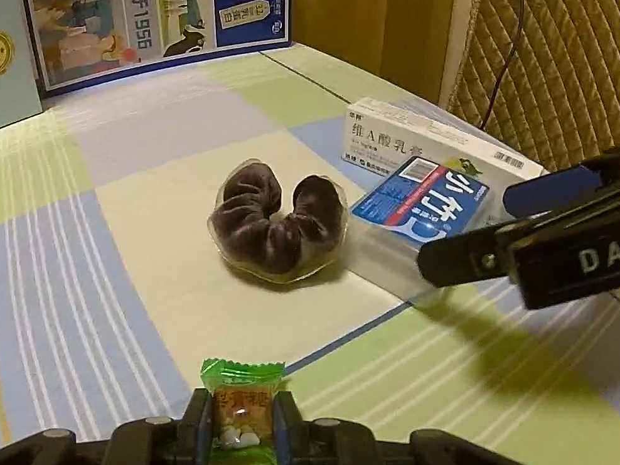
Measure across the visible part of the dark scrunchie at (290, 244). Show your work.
True size ≈ 5.7 cm
Opposite edges: (218, 207), (342, 237)
Size in pixels = sqrt((342 - 218)^2 + (237 - 207)^2) = 128 px
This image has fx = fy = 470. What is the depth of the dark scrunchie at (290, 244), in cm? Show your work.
Depth = focal length * true size / size in pixels = 470 * 5.7 / 128 = 20.9 cm
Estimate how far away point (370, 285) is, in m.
0.220
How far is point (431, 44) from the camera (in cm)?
76.8
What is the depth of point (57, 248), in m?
0.243
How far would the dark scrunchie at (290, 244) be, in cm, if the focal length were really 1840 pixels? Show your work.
Depth = focal length * true size / size in pixels = 1840 * 5.7 / 128 = 81.9 cm
